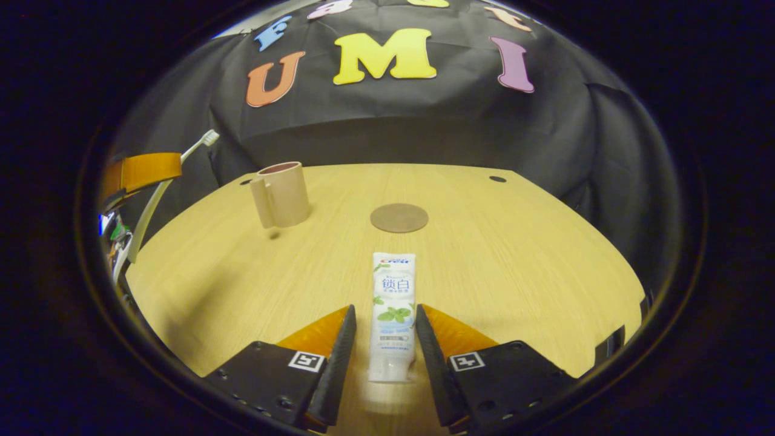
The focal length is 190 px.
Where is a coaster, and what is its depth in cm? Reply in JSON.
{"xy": [399, 217], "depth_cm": 31.0}
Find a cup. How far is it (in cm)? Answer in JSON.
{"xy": [278, 188], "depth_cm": 25.3}
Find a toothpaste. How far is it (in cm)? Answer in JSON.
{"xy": [391, 358], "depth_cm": 10.0}
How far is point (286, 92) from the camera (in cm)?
46.6
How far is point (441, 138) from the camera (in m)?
0.56
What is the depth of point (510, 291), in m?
0.16
